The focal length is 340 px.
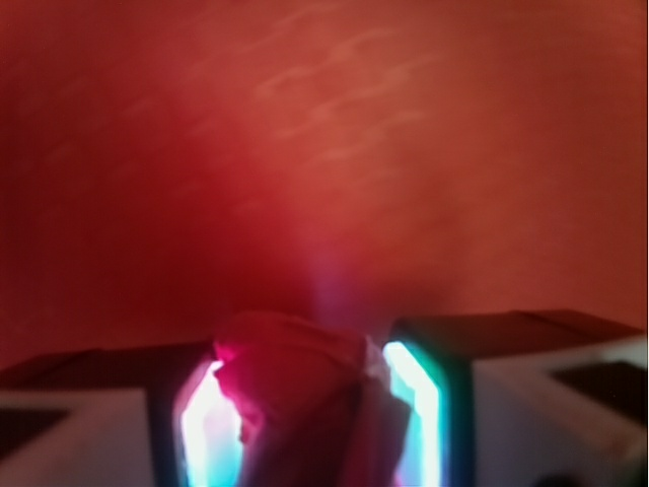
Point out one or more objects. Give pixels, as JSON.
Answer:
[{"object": "red paper", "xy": [303, 407]}]

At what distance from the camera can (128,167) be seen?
0.08 m

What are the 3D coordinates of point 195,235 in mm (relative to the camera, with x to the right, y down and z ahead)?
(-29, -3, 86)

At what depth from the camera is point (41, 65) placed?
0.228 feet

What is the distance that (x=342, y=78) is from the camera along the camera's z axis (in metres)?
0.08

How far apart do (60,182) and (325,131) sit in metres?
0.07

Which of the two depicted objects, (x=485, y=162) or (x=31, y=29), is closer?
(x=31, y=29)

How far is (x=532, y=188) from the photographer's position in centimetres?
9.8

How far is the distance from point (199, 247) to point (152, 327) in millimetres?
26

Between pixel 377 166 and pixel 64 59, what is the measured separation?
0.08 meters

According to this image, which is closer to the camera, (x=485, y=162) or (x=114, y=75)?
(x=114, y=75)

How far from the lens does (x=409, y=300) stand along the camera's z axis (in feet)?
0.33

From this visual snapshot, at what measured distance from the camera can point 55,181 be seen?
7.7 cm

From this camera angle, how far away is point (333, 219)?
91mm

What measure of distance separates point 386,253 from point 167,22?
0.08 meters

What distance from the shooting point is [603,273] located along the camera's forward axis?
11.3cm

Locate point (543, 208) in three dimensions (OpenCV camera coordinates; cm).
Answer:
(7.4, -1.2, 10.1)
